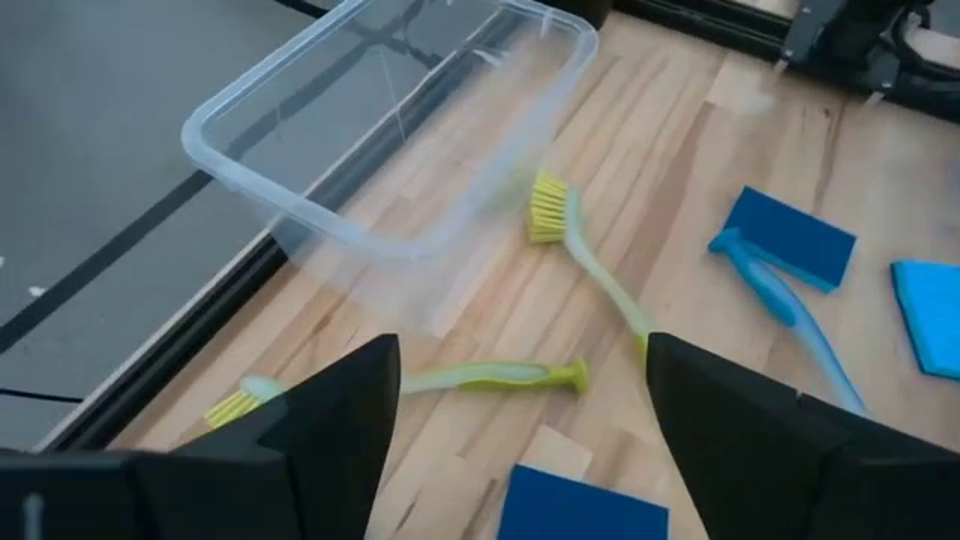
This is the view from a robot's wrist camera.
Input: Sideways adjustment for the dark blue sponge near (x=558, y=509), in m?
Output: right: 0.038
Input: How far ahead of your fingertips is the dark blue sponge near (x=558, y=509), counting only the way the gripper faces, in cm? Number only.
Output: 14.5
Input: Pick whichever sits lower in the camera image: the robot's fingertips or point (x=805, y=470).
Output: point (x=805, y=470)
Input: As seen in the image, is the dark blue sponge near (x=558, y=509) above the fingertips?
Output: no
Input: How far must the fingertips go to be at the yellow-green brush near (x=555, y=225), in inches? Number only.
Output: 12.4
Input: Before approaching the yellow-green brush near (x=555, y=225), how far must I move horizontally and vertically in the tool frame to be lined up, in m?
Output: right: 0.050, down: 0.047
